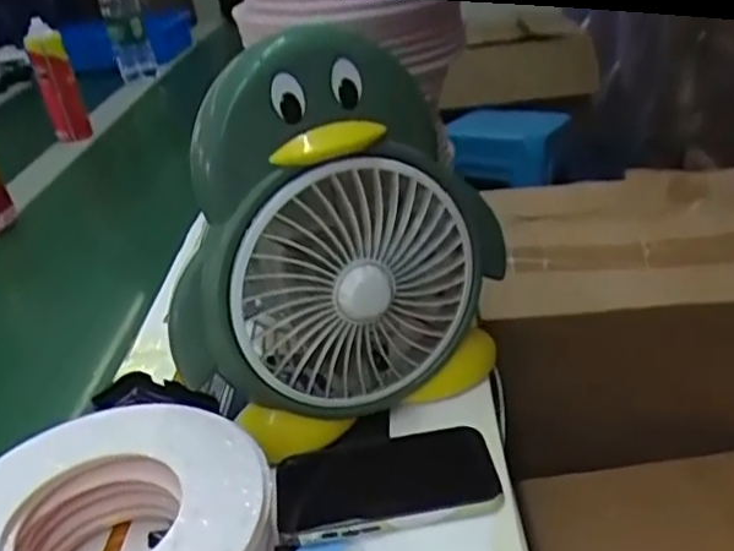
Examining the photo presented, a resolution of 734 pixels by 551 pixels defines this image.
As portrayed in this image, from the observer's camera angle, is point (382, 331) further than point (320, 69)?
Yes

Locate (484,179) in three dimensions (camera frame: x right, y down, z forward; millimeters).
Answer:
(300, -246, 1860)

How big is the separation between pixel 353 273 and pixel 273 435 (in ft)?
0.47

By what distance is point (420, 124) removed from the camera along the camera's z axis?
23.40 inches

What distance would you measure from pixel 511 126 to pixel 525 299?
1076 mm

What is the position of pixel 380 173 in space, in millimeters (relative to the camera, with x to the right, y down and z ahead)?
(9, -71, 506)

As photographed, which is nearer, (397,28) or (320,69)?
(320,69)

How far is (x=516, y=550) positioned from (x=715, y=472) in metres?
0.60

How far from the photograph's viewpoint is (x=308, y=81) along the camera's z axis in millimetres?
478

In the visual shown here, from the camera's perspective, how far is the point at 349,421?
54.6cm

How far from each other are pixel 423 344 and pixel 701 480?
0.57 meters

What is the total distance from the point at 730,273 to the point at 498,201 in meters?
0.33

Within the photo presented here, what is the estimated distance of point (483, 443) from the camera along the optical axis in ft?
1.76

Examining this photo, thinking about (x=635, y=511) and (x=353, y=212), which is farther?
(x=635, y=511)

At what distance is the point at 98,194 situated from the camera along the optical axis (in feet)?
4.70

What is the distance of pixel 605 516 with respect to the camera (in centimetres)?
92.4

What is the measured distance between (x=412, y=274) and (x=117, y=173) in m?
1.07

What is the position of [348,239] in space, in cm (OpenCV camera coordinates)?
(-1.3, -2.5, 51.3)

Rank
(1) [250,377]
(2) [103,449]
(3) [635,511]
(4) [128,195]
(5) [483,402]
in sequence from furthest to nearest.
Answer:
(4) [128,195], (3) [635,511], (5) [483,402], (1) [250,377], (2) [103,449]

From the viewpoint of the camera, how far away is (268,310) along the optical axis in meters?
0.50

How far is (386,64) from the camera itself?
510mm

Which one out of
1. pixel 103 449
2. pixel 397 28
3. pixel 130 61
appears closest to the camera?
pixel 103 449

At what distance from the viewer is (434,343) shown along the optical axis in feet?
1.85
